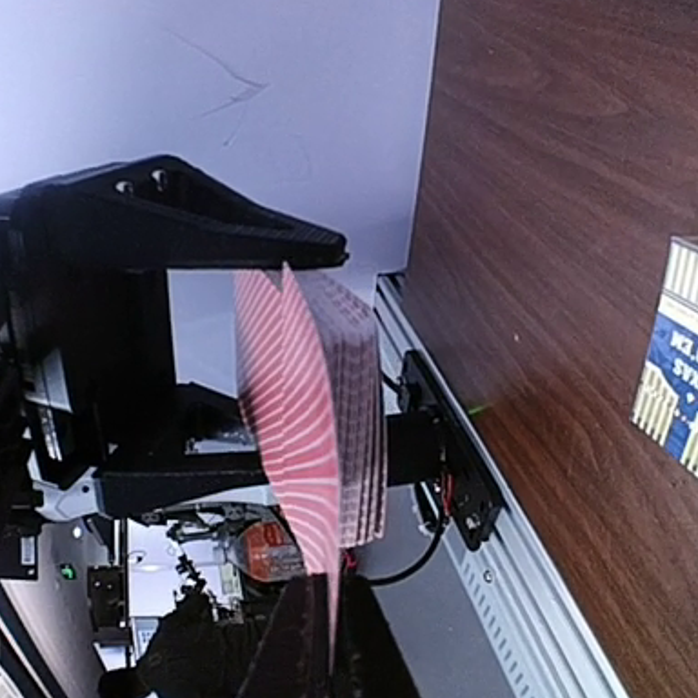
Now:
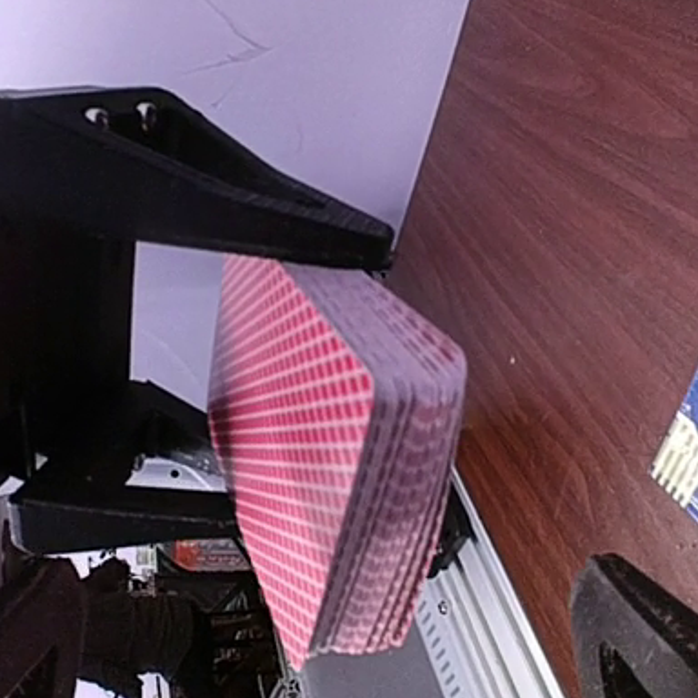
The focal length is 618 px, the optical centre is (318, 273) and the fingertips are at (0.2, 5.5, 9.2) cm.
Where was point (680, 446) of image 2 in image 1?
[652, 391]
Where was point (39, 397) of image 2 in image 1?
[106, 399]
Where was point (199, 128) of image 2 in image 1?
[199, 182]
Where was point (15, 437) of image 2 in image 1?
[91, 431]
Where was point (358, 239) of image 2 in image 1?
[317, 247]
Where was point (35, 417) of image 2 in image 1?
[104, 416]
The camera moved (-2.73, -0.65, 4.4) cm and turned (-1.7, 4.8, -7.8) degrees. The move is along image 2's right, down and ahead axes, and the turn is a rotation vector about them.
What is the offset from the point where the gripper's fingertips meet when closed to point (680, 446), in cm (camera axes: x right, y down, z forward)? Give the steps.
In image 1: (652, 391)
Lens distortion: too large to triangulate
Estimated depth: about 21.6 cm
Right of the camera: about 14.8 cm
Down from the camera: about 7.1 cm
Offset = (right, down, depth) - fingertips = (14.8, 7.1, 21.6) - (0.2, 5.5, 9.2) = (14.6, 1.6, 12.4) cm
If I closed now, would that point be between the fingertips? no
